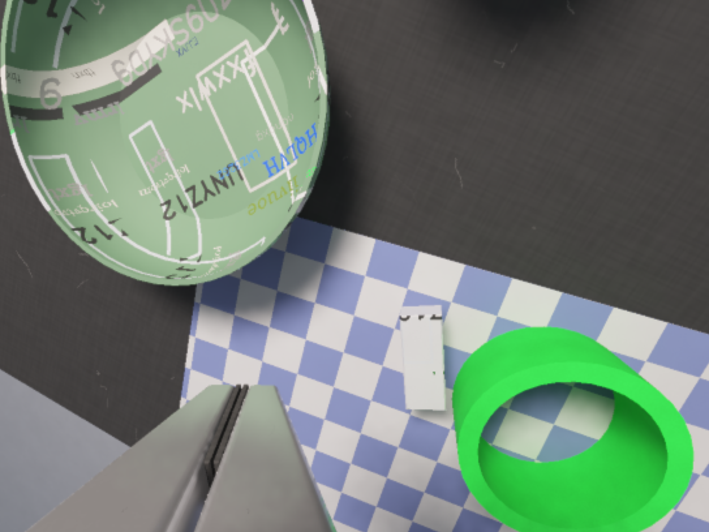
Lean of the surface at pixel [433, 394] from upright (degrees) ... 90
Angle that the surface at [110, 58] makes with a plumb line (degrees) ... 56
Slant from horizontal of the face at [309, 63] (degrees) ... 49
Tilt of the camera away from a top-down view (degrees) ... 14
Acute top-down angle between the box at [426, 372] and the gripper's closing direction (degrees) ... 84
